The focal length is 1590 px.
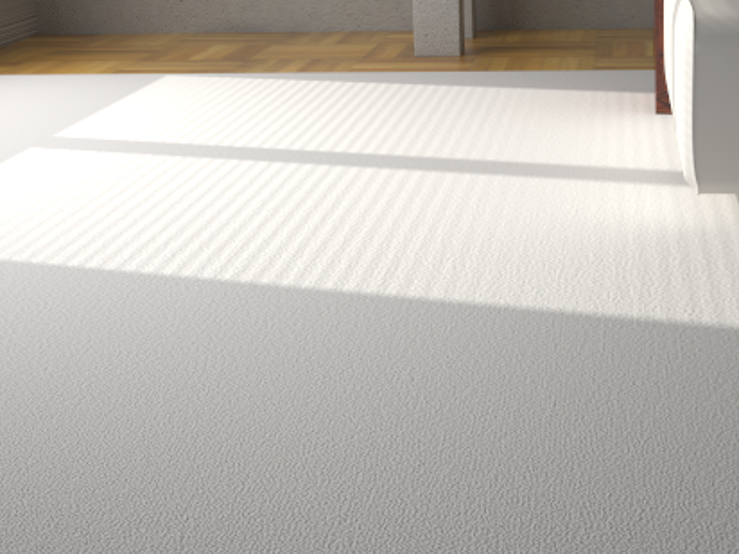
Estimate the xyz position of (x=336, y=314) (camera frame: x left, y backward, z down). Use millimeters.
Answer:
(66, -3210, 73)

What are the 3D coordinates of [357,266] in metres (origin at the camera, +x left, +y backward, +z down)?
(0.03, -3.55, -0.03)

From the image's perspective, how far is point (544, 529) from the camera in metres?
2.22

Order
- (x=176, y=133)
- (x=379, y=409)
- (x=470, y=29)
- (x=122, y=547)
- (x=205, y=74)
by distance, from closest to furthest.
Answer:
(x=122, y=547) → (x=379, y=409) → (x=176, y=133) → (x=205, y=74) → (x=470, y=29)

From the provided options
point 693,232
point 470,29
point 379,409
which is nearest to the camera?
point 379,409

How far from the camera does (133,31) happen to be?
794cm

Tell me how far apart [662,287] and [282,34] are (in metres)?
4.68

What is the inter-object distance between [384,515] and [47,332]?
1.12 m

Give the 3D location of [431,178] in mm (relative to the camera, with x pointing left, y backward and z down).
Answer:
(-172, -4410, -273)

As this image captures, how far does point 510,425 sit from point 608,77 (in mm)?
3678

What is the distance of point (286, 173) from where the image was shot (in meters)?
4.54

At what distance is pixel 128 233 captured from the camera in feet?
12.8

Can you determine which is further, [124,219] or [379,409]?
[124,219]

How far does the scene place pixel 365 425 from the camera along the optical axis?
8.60 feet

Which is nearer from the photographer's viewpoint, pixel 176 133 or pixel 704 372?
pixel 704 372

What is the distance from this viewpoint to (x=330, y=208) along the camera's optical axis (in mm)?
4097

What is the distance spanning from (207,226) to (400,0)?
3970 millimetres

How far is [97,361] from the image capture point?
9.79ft

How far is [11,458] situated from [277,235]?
1.39m

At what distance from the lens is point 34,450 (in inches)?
101

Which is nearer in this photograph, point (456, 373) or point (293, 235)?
point (456, 373)

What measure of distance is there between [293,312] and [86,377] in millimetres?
493

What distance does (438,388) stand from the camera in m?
2.78
